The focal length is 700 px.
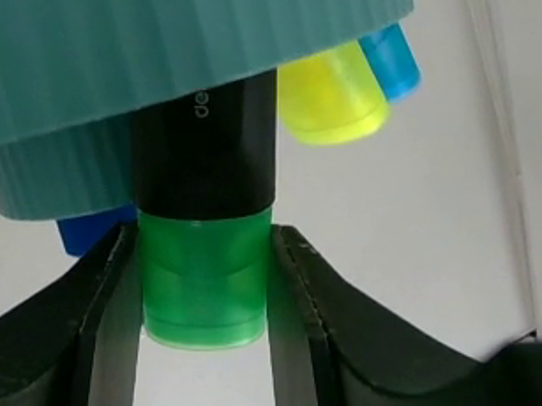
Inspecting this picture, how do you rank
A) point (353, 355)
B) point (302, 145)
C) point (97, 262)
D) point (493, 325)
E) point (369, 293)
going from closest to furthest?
point (353, 355)
point (97, 262)
point (302, 145)
point (369, 293)
point (493, 325)

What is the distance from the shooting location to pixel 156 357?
504 millimetres

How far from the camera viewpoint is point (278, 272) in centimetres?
13.0

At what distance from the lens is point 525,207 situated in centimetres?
60.2

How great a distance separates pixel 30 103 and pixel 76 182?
0.048m

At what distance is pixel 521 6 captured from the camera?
528 millimetres

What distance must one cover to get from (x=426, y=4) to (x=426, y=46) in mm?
33

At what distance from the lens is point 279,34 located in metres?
0.101

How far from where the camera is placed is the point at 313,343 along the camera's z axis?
0.090 meters

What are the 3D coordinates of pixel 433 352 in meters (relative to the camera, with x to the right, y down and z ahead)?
(0.017, 0.015, 0.077)

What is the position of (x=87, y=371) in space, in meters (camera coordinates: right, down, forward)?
(-0.023, 0.021, 0.088)

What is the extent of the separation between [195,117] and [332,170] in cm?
42.6

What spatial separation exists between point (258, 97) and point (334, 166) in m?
0.421

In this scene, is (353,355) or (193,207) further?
(193,207)

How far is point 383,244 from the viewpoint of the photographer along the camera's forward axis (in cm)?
57.3

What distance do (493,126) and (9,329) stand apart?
56.1cm

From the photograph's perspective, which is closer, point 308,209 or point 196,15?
point 196,15

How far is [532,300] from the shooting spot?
2.084 feet

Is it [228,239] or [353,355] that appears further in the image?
[228,239]

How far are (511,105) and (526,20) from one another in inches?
2.88

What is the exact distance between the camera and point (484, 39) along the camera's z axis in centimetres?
56.7

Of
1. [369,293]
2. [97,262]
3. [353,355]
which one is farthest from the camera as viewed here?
[369,293]

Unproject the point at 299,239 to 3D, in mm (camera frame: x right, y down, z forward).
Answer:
(5, 6, 129)
